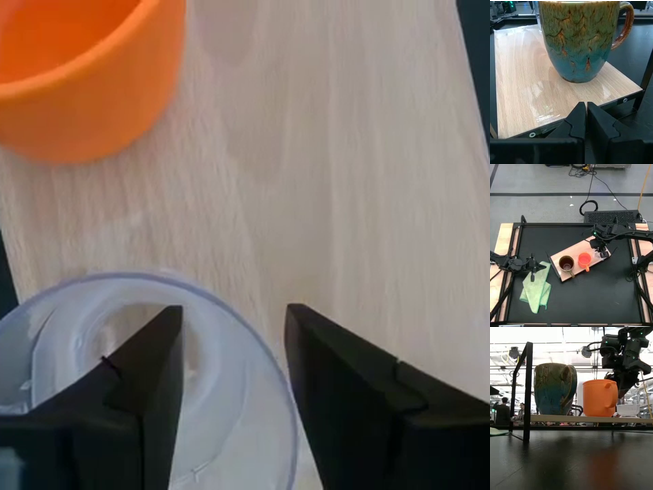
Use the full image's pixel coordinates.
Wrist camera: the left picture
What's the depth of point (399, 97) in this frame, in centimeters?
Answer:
18.1 centimeters.
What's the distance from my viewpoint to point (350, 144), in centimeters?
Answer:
17.6 centimeters.
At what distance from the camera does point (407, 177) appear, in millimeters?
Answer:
180 millimeters.
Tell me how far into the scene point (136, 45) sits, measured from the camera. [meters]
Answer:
0.084 meters.
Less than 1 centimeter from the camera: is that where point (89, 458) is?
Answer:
No.
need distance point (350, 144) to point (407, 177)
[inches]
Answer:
1.0 inches.
